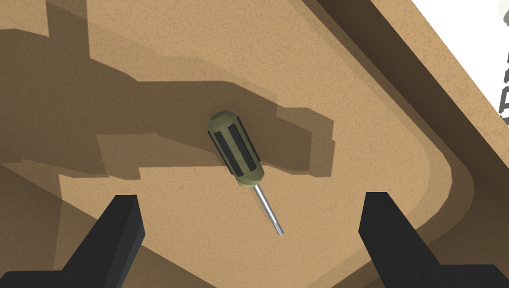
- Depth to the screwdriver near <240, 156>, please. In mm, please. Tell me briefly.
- Along the camera's viewing axis, the screwdriver near <240, 156> is 132 mm out.
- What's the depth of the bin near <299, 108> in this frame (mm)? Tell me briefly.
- The z-distance from the camera to the bin near <299, 108> is 138 mm.
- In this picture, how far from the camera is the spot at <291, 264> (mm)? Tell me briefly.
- Seen from the camera, the spot at <291, 264> lies at a depth of 184 mm.
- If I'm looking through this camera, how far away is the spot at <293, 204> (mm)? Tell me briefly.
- The spot at <293, 204> appears at a camera distance of 163 mm.
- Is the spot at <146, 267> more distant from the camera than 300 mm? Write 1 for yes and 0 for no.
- 0
